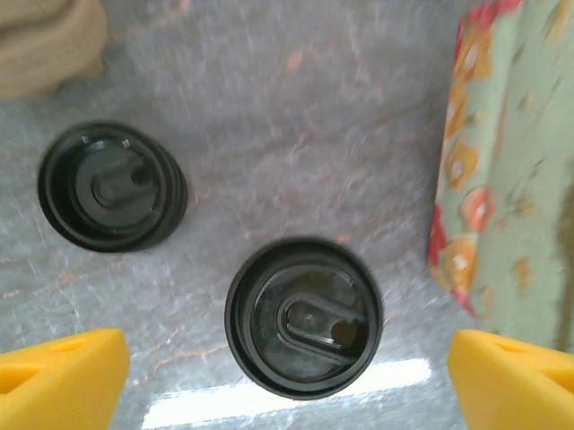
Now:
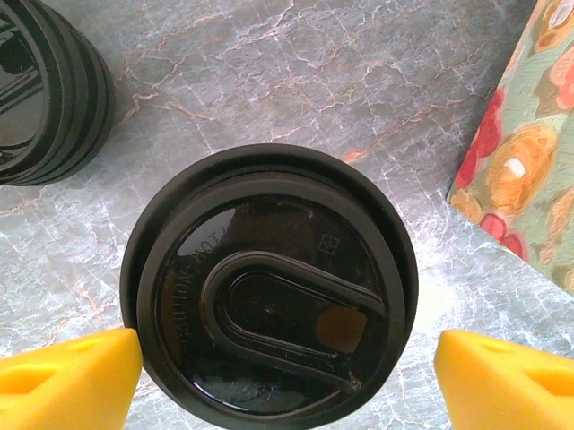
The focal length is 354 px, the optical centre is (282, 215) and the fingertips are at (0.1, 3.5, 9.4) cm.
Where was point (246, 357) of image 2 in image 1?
[295, 347]
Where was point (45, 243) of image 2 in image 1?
[121, 294]
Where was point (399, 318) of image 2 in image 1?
[373, 326]
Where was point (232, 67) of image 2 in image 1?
[262, 178]
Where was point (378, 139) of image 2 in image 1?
[358, 226]
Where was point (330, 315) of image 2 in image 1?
[338, 326]
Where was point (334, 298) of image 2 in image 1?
[340, 317]
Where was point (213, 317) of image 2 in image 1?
[280, 325]
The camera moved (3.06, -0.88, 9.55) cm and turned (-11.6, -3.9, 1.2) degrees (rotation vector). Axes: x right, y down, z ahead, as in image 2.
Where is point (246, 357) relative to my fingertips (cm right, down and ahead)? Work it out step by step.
Same point in image 1: (295, 347)
Lens distortion: small
Without the rotation = (295, 347) rotated by (11.6, 3.9, -1.2) degrees = (320, 270)
Disparity in y = 270 - 357 = -87 px
Pixels from centre = 270 - 215 = 55 px
Depth = (focal length · move down - pixels from centre · move ahead) / disparity = (354 · (-0.88) - 55 · 9.55) / (-87) = (-311.52 - 525.25) / (-87) = -836.77 / (-87) = 9.6 cm
Right of the camera = (x - centre x) · depth / focal length = (246 - 282) · 9.6 / 354 = -1.0 cm
Down from the camera = (y - centre y) · depth / focal length = (357 - 215) · 9.6 / 354 = 3.9 cm
From the fingertips = (right, down, depth) - fingertips = (-1.0, 3.9, 9.6) - (0.1, 3.5, 9.4) = (-1.1, 0.4, 0.2) cm
If I closed now, would that point be between the fingertips? yes
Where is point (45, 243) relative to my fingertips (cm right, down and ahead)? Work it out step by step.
Same point in image 1: (121, 294)
Lens distortion: small
Without the rotation = (121, 294) rotated by (11.6, 3.9, -1.2) degrees = (154, 223)
Disparity in x = 154 - 45 = 109 px
Pixels from centre = 154 - 282 = -128 px
Depth = (focal length · move right - pixels from centre · move ahead) / disparity = (354 · 3.06 - (-128) · 9.55) / 109 = (1083.24 - (-1222.4)) / 109 = 2305.64 / 109 = 21.2 cm
Right of the camera ≈ -14.4 cm
Down from the camera ≈ 1.7 cm
From the fingertips = (right, down, depth) - fingertips = (-14.4, 1.7, 21.2) - (0.1, 3.5, 9.4) = (-14.5, -1.8, 11.8) cm
If I closed now, would that point be between the fingertips? no
